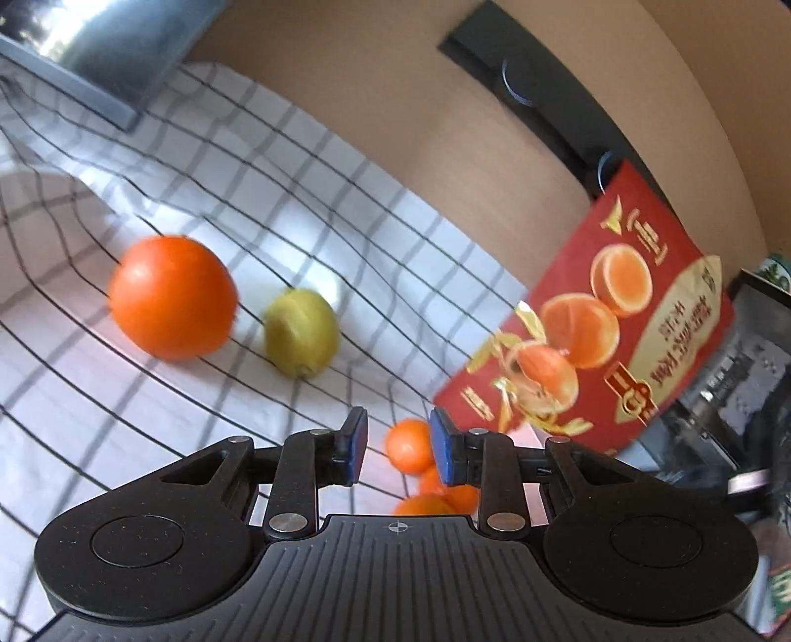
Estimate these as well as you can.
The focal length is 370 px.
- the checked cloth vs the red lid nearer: the checked cloth
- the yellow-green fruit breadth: 5.5 cm
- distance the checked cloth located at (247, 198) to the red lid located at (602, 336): 36.2 cm
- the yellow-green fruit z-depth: 24.5 cm
